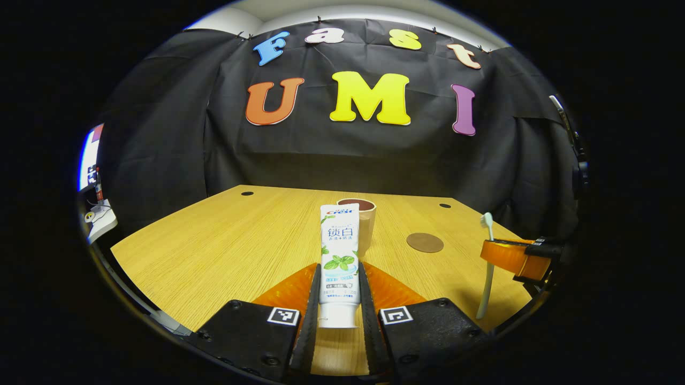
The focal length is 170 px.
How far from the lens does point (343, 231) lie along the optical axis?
137 mm

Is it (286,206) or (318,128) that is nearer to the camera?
(286,206)

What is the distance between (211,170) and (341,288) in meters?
0.908

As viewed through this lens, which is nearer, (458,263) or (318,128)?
(458,263)

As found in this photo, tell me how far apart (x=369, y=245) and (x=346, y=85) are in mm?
695

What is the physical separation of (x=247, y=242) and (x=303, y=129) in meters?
0.559

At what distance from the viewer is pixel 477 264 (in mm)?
232

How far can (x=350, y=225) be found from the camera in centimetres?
13.8

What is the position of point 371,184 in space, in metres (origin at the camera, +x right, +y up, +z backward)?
(0.133, 0.061, -0.711)

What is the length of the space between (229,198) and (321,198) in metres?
0.345

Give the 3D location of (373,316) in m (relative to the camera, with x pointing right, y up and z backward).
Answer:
(0.018, -0.071, -0.068)

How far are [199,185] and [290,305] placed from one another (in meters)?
0.914

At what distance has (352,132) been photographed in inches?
25.49

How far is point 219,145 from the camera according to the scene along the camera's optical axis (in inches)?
25.76

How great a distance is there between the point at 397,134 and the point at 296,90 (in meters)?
0.496

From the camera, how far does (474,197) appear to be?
2.241 feet

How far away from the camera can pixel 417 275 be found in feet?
0.765

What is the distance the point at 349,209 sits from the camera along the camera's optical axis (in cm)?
14.4

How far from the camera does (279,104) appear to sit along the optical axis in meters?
0.623

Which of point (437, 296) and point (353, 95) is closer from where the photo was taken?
point (437, 296)

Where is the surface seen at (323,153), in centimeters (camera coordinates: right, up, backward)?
(-6.8, 20.7, -67.8)

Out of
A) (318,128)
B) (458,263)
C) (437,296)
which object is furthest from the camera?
(318,128)

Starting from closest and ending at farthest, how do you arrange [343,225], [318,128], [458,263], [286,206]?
1. [343,225]
2. [458,263]
3. [286,206]
4. [318,128]
